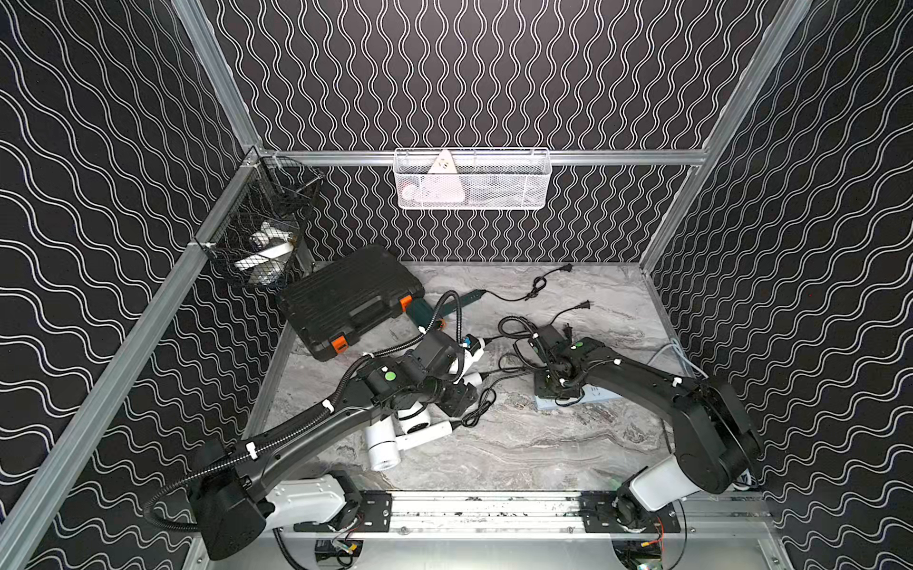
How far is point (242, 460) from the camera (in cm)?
41.5
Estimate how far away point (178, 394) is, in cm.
69.6
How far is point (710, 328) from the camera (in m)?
0.937
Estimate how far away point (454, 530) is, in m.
0.749
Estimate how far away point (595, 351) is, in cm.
63.4
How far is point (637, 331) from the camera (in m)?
1.058
